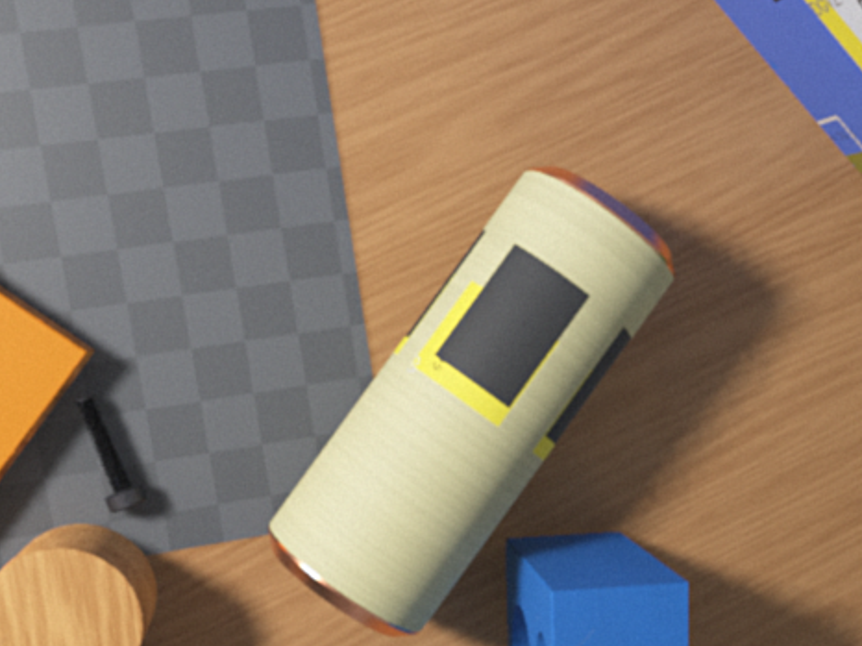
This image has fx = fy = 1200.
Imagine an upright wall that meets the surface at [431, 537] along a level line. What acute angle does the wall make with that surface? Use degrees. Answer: 71
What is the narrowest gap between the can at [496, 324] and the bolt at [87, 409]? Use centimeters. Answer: 4
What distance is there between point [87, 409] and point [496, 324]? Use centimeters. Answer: 12
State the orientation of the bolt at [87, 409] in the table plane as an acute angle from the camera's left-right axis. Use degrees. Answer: 70
